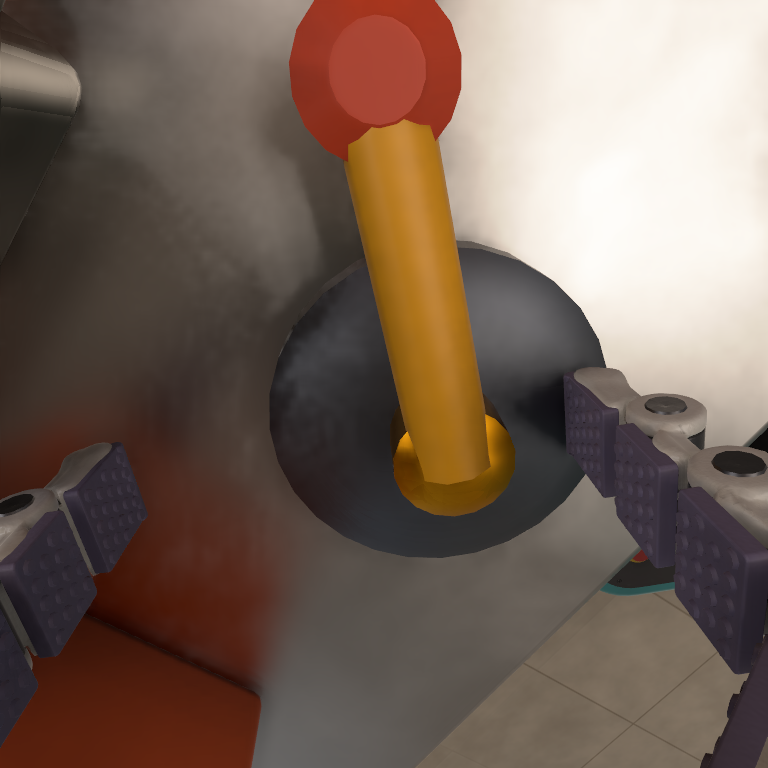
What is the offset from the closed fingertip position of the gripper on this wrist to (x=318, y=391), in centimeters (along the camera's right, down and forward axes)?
(-0.7, -1.5, -0.4)

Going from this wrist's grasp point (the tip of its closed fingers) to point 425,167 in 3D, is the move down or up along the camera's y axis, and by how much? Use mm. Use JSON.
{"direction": "up", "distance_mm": 55}

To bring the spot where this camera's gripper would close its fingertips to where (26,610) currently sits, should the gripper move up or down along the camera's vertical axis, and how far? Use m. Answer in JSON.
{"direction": "down", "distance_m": 0.025}

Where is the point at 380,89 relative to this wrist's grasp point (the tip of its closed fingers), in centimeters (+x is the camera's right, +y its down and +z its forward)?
(0.8, -6.5, -5.1)

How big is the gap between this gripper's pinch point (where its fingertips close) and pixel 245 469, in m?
0.040

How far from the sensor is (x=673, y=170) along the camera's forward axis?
0.480ft

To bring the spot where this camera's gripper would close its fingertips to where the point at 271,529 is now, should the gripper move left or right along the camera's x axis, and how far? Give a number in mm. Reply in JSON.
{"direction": "left", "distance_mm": 25}

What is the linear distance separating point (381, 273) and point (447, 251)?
0.013m

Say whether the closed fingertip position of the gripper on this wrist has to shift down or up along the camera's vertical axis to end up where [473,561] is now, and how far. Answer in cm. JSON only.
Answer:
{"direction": "down", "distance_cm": 4.0}

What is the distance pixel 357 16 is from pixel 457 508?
9.8 cm

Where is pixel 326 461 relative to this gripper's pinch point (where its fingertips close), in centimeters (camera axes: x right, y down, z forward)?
(-0.6, 0.3, 0.4)

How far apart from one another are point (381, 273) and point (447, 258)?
1.3 cm

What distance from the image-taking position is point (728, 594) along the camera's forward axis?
0.280 feet

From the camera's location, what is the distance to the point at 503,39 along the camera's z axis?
0.440 feet

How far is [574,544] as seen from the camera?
18.8 cm

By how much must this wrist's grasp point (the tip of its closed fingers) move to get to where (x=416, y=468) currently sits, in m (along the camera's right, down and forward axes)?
(0.016, 0.002, -0.019)

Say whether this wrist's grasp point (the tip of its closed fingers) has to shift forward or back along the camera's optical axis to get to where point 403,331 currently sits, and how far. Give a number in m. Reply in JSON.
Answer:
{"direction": "back", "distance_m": 0.034}

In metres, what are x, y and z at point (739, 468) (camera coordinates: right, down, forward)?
(0.057, 0.014, 0.095)

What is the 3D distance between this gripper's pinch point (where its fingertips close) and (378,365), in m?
0.023

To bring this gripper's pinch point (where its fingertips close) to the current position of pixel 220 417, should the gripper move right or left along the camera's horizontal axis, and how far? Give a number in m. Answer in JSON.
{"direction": "left", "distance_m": 0.037}
